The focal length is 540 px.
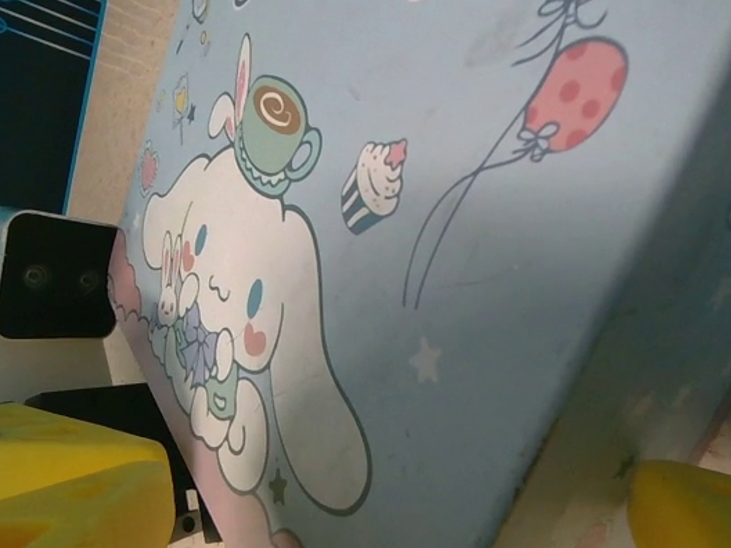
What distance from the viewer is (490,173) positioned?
69mm

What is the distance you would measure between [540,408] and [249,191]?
0.08 meters

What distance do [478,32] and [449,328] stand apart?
0.132 ft

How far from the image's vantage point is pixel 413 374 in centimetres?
7.5

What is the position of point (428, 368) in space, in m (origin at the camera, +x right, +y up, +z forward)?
(0.009, -0.013, 0.073)

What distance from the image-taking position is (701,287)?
0.07 meters

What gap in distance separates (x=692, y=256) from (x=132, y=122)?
50.3cm

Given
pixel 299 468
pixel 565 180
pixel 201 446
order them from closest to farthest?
pixel 565 180
pixel 299 468
pixel 201 446

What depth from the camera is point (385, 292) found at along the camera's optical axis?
0.08 meters

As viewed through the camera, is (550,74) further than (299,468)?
No

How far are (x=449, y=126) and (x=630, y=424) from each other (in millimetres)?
49

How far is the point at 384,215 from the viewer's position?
84 mm

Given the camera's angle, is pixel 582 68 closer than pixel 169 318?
Yes

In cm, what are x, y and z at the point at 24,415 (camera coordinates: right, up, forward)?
(-8.5, -3.5, 13.7)

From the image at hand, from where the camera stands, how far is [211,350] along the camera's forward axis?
0.12 meters

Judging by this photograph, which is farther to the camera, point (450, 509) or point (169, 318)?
point (169, 318)

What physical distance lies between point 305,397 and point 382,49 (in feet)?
0.20

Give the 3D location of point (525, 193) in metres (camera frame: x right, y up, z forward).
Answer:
(0.019, 0.010, 0.064)

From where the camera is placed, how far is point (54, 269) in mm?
187

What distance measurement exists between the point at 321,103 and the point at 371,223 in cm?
3.0

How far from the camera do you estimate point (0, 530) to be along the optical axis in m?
0.07

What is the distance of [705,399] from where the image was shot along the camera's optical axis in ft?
0.29

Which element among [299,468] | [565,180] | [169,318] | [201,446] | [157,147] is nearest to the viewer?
[565,180]
